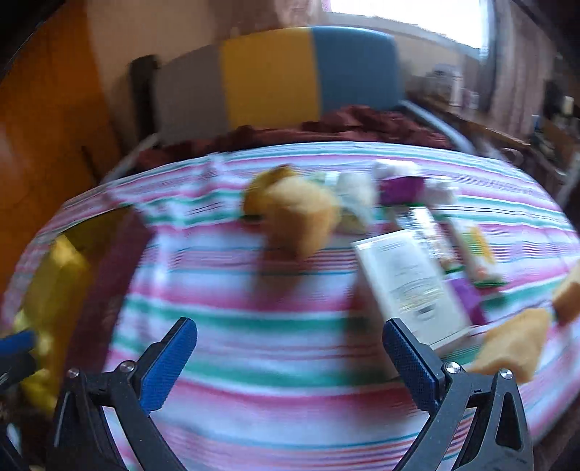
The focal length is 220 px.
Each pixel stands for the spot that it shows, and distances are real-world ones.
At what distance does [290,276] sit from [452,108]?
1143 mm

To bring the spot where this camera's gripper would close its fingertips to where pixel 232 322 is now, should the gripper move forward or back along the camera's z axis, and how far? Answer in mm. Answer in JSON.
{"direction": "forward", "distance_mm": 46}

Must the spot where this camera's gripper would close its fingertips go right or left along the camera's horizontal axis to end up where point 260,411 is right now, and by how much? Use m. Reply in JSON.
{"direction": "left", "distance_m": 0.021}

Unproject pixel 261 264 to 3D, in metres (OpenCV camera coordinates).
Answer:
(-0.027, 0.011, 0.214)

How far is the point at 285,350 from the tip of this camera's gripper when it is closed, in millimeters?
47

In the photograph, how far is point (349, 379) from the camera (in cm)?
13.8

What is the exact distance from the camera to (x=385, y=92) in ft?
2.225

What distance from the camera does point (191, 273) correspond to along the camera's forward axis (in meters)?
0.213

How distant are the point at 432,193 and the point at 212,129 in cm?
91.0

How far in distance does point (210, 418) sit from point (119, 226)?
11.00 inches

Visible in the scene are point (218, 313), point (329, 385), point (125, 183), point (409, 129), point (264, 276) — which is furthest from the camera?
point (409, 129)

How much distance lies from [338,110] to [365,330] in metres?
0.574

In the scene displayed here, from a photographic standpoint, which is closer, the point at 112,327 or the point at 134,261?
the point at 112,327

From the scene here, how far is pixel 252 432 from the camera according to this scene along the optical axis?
11.6cm

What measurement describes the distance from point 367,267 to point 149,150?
66.5 cm

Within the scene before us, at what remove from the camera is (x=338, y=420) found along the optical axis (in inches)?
4.67

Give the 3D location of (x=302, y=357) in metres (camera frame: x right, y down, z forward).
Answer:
(0.010, 0.077, 0.153)

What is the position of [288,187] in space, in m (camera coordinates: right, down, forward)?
(-0.001, -0.058, 0.188)

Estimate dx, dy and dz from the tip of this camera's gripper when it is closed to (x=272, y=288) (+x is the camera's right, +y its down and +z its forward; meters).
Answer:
(-0.016, -0.006, 0.067)

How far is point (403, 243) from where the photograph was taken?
15.3 centimetres

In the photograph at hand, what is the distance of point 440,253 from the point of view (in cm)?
18.0

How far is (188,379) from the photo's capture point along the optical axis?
14.2cm

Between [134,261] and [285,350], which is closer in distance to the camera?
[285,350]

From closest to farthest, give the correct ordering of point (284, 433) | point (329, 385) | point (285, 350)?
1. point (284, 433)
2. point (329, 385)
3. point (285, 350)

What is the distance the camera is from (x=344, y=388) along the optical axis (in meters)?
0.134

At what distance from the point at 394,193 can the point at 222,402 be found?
263mm

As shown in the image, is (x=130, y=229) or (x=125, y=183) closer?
(x=130, y=229)
